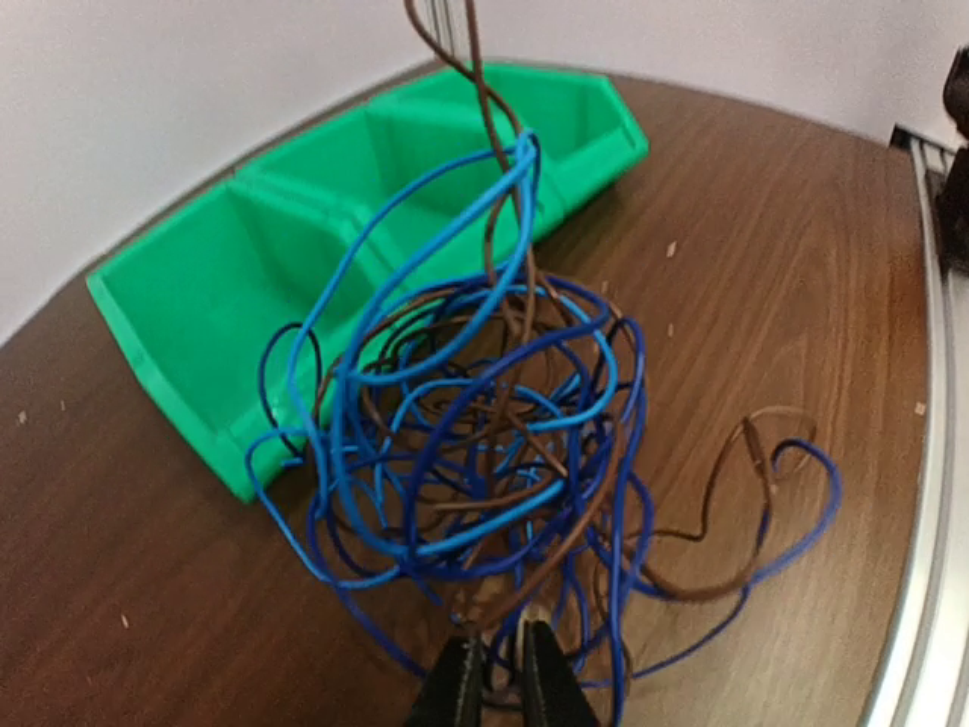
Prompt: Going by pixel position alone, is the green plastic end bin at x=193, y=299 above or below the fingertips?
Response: Above

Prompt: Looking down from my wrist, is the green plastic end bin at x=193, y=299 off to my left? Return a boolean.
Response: True

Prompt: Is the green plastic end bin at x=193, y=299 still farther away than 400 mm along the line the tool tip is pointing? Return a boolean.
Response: False

